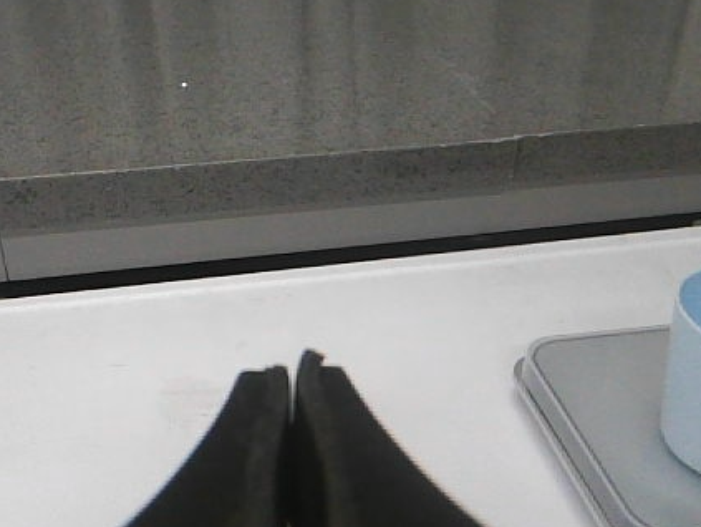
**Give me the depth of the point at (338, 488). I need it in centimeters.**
Somewhere near 8.5 cm.

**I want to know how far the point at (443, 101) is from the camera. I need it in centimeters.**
Somewhere near 66.3 cm.

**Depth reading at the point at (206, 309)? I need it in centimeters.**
Roughly 57.4 cm from the viewpoint.

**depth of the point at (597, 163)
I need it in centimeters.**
Its depth is about 63.5 cm.

